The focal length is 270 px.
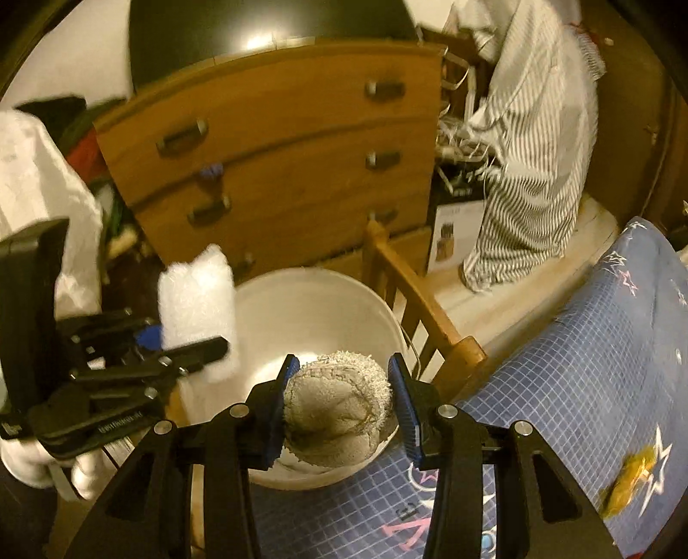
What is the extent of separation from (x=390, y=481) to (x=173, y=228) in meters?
0.57

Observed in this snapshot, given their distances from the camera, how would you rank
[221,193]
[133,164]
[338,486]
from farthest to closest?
[221,193]
[133,164]
[338,486]

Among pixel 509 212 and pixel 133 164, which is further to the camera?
pixel 509 212

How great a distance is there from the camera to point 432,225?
0.78m

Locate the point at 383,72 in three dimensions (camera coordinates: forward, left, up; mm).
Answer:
(383, -80, 442)

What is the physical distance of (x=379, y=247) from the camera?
34.9cm

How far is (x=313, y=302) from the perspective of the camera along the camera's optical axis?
32.0cm

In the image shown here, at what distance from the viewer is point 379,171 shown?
576 mm

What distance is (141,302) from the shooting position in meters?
0.59

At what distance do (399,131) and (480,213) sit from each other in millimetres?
444

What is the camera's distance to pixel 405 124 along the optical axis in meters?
0.50

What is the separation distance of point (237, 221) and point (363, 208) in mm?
310

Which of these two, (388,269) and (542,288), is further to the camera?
(542,288)

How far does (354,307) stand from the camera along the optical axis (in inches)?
12.18

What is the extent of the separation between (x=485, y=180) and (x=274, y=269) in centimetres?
70.6

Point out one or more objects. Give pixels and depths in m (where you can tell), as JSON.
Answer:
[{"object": "yellow wrapper", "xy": [624, 482]}, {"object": "striped garment", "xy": [529, 142], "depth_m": 0.671}, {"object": "bubble wrap", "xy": [196, 305]}]

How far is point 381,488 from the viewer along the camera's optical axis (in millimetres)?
196

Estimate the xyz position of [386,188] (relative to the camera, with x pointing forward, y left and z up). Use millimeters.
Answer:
(620, -108, 267)
